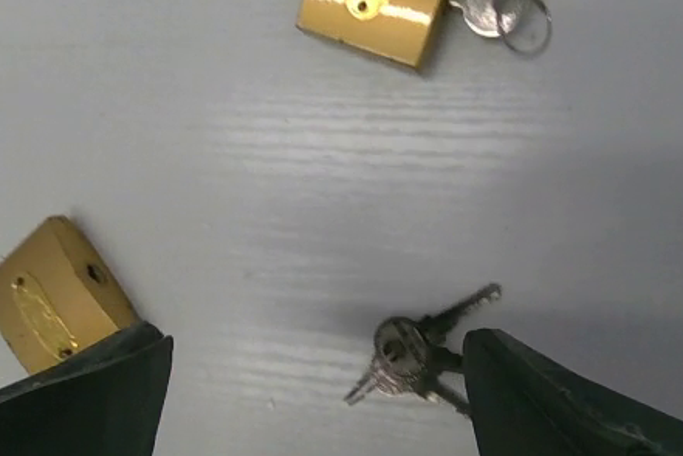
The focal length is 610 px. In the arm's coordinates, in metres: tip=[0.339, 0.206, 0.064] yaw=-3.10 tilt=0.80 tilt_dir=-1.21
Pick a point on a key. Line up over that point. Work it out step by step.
Key: at (412, 355)
Going straight down, the gripper lands at: (367, 300)
Offset right in the image ≈ 0.015 m
Offset up in the image ≈ -0.017 m
Image right, in the arm's axes = (cos(yaw), sin(yaw)) = (cos(-3.10), sin(-3.10)) = (-0.999, -0.042)
Image up, in the arm's axes = (-sin(yaw), cos(yaw)) = (0.042, -0.999)
Move = offset right · image right + offset up · image up = 0.015 · (-0.999, -0.042) + (-0.017) · (0.042, -0.999) = (-0.016, 0.016) m
Target = tip + move = (0.339, 0.206) + (-0.016, 0.016) = (0.323, 0.222) m
Distance to move = √((-0.016)² + 0.016²) = 0.023 m
Already lined up (within 0.02 m)? 0.023 ≥ 0.02, so no
